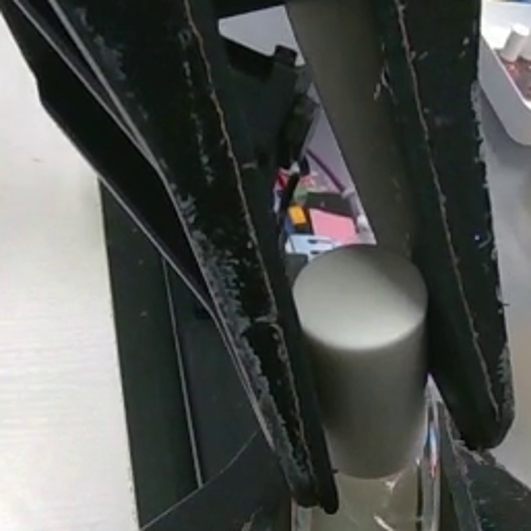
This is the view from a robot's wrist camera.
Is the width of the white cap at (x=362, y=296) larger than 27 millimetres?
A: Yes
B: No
B
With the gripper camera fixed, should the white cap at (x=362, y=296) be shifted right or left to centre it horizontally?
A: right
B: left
B
